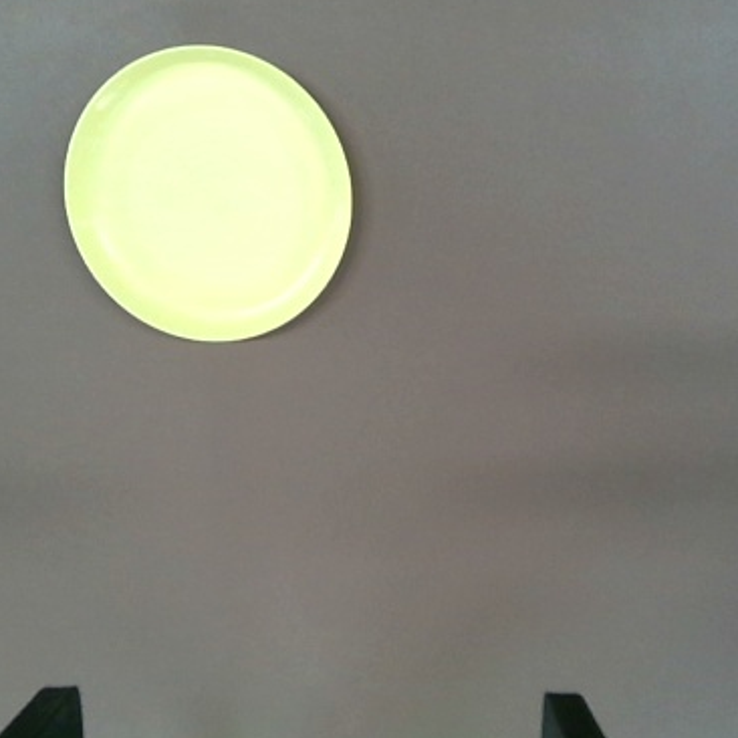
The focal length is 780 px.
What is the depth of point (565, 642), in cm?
62.8
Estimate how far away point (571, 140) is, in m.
0.507
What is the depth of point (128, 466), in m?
0.575
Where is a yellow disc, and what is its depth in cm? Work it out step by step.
Position in the image: (208, 192)
Opposite edges: (208, 47), (208, 339)
Span in the image = 339 - 47 = 292 px
Real span ≈ 18.4 cm
Depth = focal length * real span / span in the image = 780 * 18.4 / 292 = 49.2 cm
